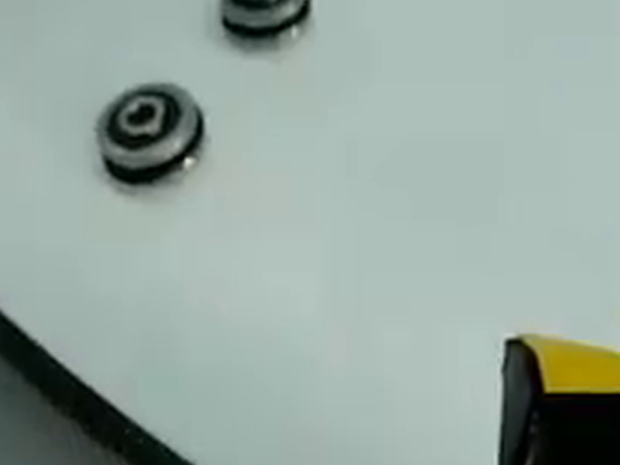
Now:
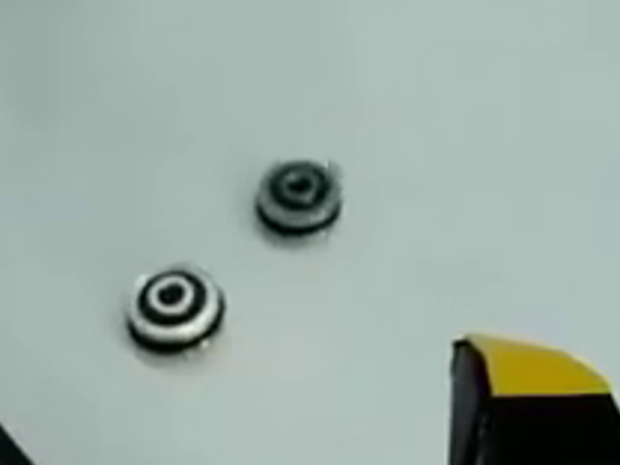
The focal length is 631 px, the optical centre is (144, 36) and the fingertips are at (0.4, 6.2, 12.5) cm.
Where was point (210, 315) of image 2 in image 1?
[188, 131]
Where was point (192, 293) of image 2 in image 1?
[164, 110]
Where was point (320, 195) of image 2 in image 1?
out of view
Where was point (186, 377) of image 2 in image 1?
[169, 201]
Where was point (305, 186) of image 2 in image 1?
out of view
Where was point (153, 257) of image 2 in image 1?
[120, 82]
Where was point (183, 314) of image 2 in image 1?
[157, 133]
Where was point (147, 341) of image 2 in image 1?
[124, 169]
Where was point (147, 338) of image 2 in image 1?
[123, 166]
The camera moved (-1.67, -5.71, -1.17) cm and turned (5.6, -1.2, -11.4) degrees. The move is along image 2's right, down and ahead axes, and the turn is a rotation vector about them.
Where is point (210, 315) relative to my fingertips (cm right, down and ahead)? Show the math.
Same point in image 1: (188, 131)
Lens distortion: too large to triangulate
Depth ≈ 24.7 cm
Right of the camera ≈ 2.8 cm
Down from the camera ≈ 11.8 cm
Offset = (right, down, depth) - fingertips = (2.8, 11.8, 24.7) - (0.4, 6.2, 12.5) = (2.4, 5.6, 12.2) cm
Between the fingers? no
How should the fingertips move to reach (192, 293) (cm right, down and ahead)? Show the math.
Same point in image 1: (164, 110)
Lens distortion: too large to triangulate
Depth ≈ 25.5 cm
Right of the camera ≈ 2.1 cm
Down from the camera ≈ 11.1 cm
Offset = (right, down, depth) - fingertips = (2.1, 11.1, 25.5) - (0.4, 6.2, 12.5) = (1.7, 4.9, 13.0) cm
Between the fingers? no
